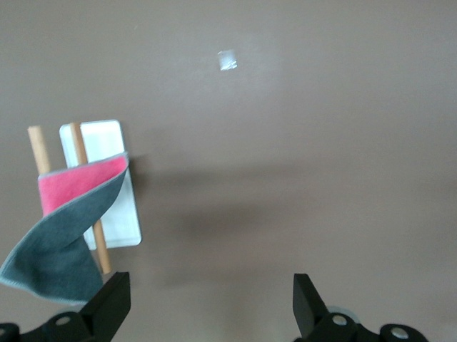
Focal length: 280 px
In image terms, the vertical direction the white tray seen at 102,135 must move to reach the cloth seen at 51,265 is down.
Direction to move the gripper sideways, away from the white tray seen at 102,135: right.
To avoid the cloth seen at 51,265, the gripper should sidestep right.
